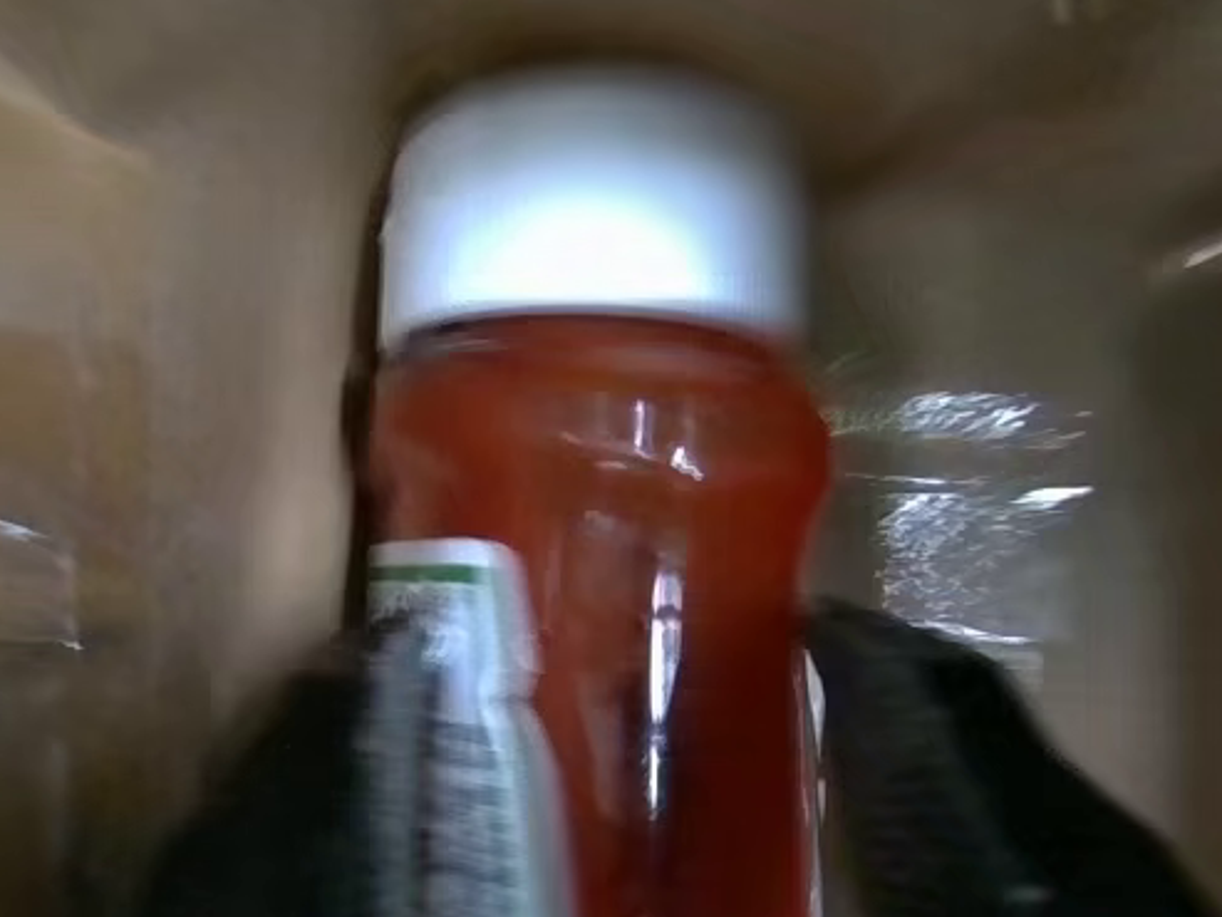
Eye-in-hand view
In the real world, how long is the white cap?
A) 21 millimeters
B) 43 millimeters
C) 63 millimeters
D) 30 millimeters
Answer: B
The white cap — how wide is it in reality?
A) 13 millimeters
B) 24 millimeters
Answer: B
